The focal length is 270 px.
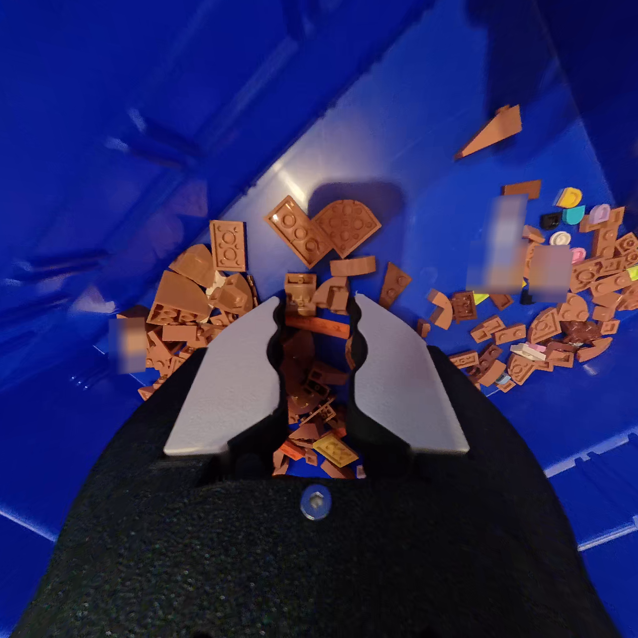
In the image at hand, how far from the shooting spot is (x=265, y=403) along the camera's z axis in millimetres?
73

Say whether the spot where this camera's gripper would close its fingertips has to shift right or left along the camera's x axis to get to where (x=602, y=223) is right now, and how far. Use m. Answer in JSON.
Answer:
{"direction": "right", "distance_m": 0.136}

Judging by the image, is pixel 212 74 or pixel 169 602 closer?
pixel 169 602

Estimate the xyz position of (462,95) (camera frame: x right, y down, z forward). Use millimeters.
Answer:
(60, -94, 112)

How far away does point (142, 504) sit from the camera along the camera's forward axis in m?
0.053

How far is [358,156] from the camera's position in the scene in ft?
0.397

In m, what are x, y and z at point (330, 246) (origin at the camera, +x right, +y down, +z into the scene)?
(0.005, -0.036, 0.132)

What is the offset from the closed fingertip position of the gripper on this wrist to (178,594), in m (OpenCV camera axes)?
(-0.020, 0.050, -0.105)

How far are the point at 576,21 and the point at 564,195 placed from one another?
2.40 inches

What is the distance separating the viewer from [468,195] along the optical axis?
0.414 feet

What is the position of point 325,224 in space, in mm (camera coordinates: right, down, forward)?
(3, -45, 128)

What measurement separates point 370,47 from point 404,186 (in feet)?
0.168

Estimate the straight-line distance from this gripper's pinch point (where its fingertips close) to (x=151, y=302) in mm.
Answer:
93

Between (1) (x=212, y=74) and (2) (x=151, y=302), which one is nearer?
(1) (x=212, y=74)

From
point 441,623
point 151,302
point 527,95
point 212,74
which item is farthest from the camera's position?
point 151,302

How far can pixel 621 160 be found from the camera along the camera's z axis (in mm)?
113

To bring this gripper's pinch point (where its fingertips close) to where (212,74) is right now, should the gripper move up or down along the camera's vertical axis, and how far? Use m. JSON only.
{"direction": "up", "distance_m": 0.046}

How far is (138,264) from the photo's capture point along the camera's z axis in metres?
0.112

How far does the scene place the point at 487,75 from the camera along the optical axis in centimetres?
11.0

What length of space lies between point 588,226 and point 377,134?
10.9 centimetres

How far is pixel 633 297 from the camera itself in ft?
0.460

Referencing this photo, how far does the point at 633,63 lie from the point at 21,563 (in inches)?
10.96

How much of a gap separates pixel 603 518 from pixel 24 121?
0.203 meters

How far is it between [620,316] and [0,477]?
302 millimetres

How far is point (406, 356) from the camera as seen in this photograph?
3.51 inches

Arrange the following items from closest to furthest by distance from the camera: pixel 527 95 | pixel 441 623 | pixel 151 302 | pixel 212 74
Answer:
pixel 441 623
pixel 212 74
pixel 527 95
pixel 151 302

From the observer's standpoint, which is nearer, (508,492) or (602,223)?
(508,492)
